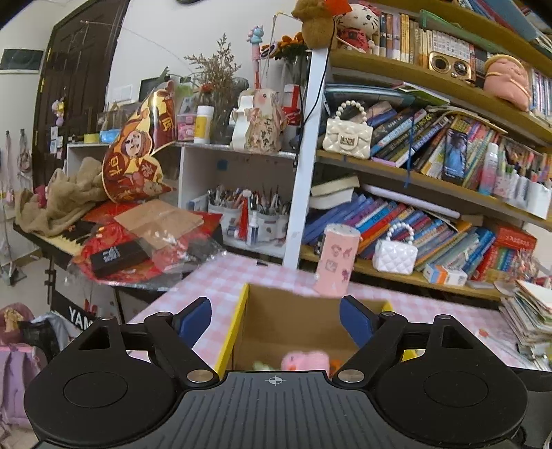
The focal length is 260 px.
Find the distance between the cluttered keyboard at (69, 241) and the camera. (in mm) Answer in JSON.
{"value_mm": 621}
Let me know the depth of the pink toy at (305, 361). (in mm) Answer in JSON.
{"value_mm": 345}
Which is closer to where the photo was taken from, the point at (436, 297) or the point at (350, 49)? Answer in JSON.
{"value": "point at (350, 49)"}
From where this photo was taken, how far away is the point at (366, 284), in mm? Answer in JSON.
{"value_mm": 736}
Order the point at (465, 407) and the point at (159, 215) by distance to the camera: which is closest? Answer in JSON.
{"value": "point at (465, 407)"}
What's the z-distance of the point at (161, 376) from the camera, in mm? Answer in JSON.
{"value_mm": 57}
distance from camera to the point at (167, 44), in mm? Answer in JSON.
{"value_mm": 895}
